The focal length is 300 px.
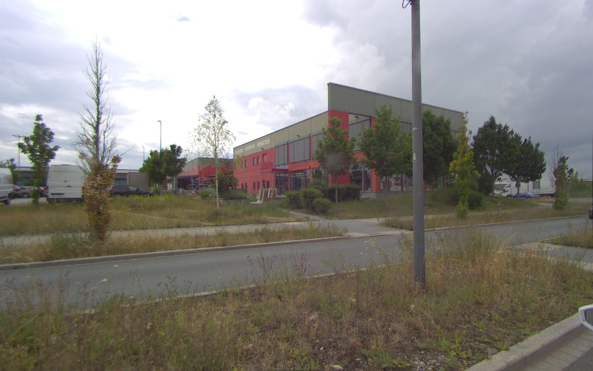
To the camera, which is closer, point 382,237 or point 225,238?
point 225,238

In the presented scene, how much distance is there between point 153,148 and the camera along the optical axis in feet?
147

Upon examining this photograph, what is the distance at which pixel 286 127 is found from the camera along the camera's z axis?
50537 mm

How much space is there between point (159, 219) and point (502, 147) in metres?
36.1

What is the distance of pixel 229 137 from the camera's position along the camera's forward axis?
689 inches

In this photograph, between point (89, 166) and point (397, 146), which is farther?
point (397, 146)

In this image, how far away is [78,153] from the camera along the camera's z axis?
27.5 ft

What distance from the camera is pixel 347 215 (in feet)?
61.8

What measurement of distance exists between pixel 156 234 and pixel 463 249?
29.3 ft

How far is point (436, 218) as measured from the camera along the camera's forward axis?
592 inches

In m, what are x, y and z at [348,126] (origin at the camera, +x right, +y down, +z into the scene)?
(6.12, -7.21, 37.12)

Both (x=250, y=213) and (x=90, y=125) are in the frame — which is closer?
(x=90, y=125)

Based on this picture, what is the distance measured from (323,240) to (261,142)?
50560mm

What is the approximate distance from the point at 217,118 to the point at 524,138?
1540 inches

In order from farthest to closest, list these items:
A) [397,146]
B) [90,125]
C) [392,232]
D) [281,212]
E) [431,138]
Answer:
1. [431,138]
2. [397,146]
3. [281,212]
4. [392,232]
5. [90,125]

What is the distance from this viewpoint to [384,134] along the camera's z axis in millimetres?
24131

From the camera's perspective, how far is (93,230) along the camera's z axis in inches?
321

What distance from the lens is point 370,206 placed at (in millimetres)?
23336

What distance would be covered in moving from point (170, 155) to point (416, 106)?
30.5m

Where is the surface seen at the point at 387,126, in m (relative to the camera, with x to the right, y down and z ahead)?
(6.90, -4.56, 23.72)

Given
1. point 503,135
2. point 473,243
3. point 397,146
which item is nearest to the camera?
point 473,243

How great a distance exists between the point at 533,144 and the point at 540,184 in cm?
3237

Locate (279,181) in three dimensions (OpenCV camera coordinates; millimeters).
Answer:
(-3428, -1098, 53475)
